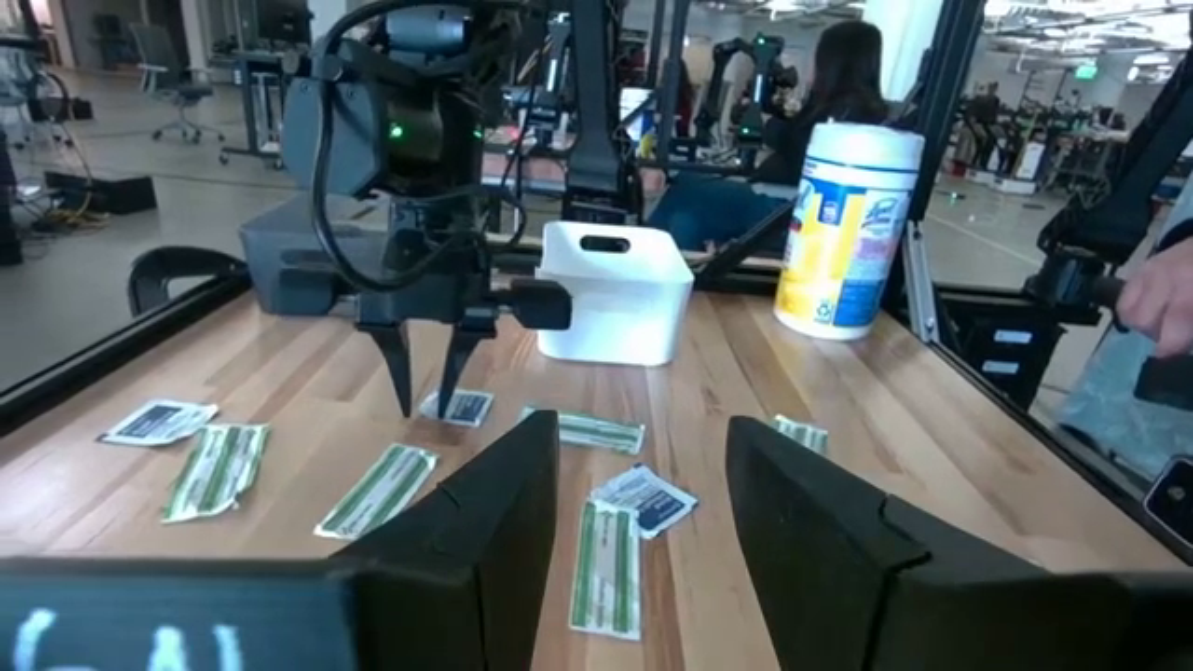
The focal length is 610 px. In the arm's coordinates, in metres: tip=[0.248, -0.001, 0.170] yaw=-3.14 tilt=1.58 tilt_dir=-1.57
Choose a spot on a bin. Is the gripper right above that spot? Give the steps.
Bin: at (616, 291)
Where the gripper would land: below the image
Offset right in the image ≈ 0.006 m
Offset up in the image ≈ 0.400 m
Image right, in the arm's axes = (cos(yaw), sin(yaw)) = (cos(-3.14), sin(-3.14)) = (-1.000, -0.002)
Image up, in the arm's axes = (-sin(yaw), cos(yaw)) = (0.002, -1.000)
Move = offset right × image right + offset up × image up = 0.006 × (-1.000, -0.002) + 0.400 × (0.002, -1.000) = (-0.005, -0.400) m
Target = tip + move = (0.248, -0.001) + (-0.005, -0.400) = (0.243, -0.401) m
Length of the move = √((-0.005)² + (-0.400)²) = 0.400 m
Lined up (within 0.02 m)? 0.400 ≥ 0.02, so no
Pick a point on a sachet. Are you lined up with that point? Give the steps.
Sachet: at (459, 405)
Where the gripper would land: below the image
Offset right in the image ≈ -0.107 m
Offset up in the image ≈ 0.318 m
Image right, in the arm's axes = (cos(yaw), sin(yaw)) = (cos(-3.14), sin(-3.14)) = (-1.000, -0.002)
Image up, in the arm's axes = (-sin(yaw), cos(yaw)) = (0.002, -1.000)
Move = offset right × image right + offset up × image up = -0.107 × (-1.000, -0.002) + 0.318 × (0.002, -1.000) = (0.108, -0.318) m
Target = tip + move = (0.248, -0.001) + (0.108, -0.318) = (0.356, -0.319) m
Length of the move = √(0.108² + (-0.318)²) = 0.336 m
Lined up (within 0.02 m)? 0.336 ≥ 0.02, so no
